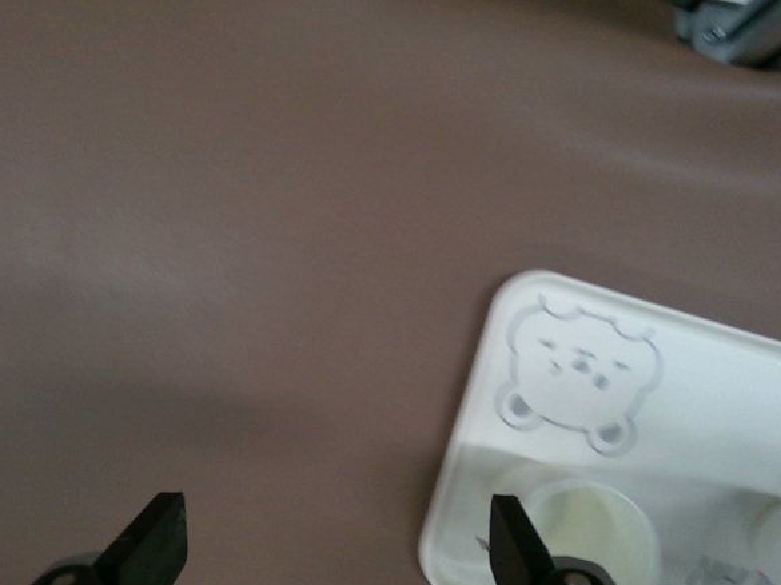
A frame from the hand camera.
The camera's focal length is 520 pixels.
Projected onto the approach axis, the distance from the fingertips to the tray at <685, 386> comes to 17.9 centimeters.
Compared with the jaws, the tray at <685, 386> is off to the right.
